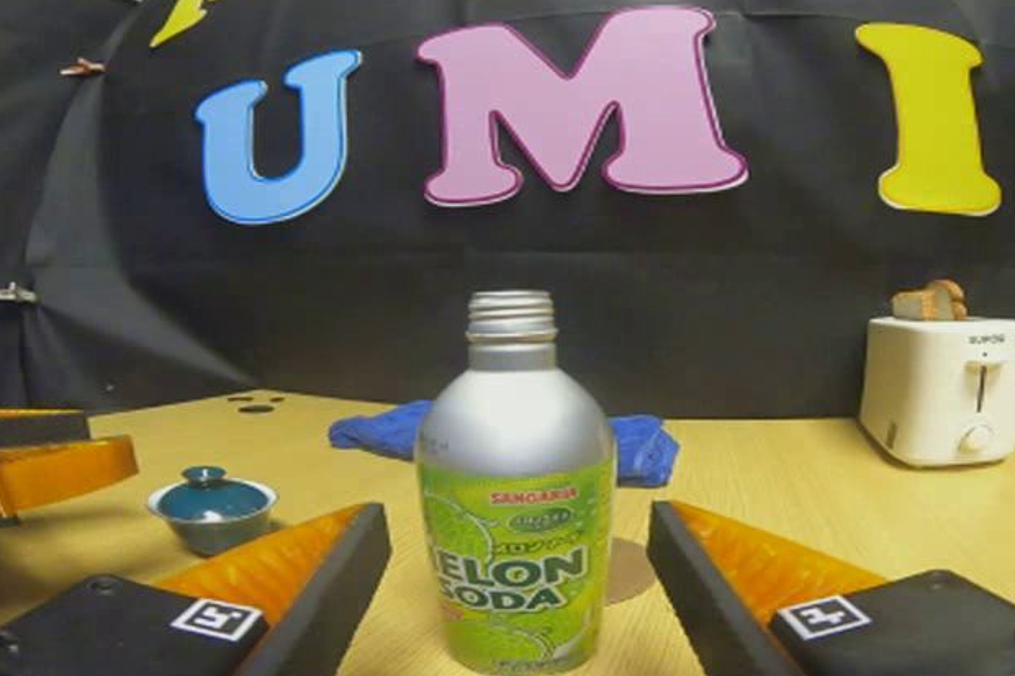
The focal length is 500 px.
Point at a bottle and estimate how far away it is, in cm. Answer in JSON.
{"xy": [511, 441], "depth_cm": 15.3}
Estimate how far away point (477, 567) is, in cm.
15.8
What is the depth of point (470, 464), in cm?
15.3
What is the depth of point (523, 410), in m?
0.160
